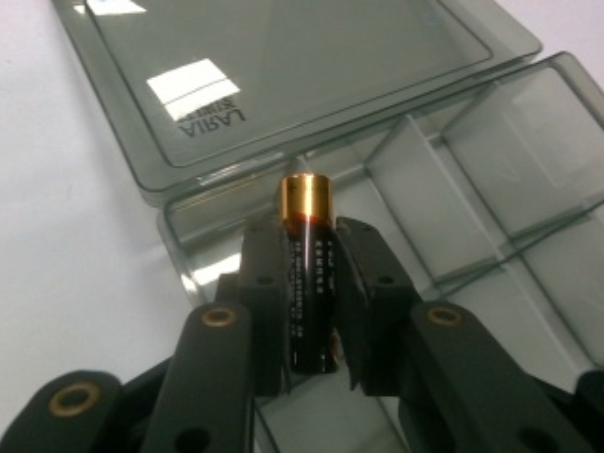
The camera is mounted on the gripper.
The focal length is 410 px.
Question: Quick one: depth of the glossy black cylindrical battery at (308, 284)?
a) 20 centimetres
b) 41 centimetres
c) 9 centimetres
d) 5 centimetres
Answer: c

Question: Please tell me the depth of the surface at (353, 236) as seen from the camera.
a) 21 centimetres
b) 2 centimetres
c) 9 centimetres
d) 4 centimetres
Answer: c

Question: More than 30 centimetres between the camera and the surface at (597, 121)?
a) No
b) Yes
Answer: a

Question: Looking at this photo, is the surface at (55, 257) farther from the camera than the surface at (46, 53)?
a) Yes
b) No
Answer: b

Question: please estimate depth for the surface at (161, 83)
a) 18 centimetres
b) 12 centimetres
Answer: a

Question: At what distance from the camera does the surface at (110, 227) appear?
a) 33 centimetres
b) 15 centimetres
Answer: b

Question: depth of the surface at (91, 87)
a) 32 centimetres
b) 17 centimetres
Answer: b

